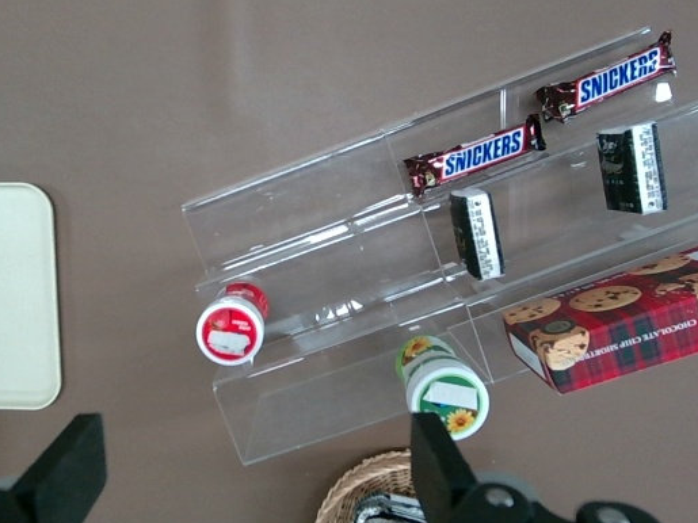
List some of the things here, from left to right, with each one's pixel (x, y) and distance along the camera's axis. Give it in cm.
- white tub with red label: [231, 329]; 42.1 cm
- chocolate candy bar: [426, 171]; 48.3 cm
- white tub with green label: [435, 380]; 35.2 cm
- chocolate candy bar: [475, 228]; 43.6 cm
- chocolate candy bar: [629, 157]; 42.3 cm

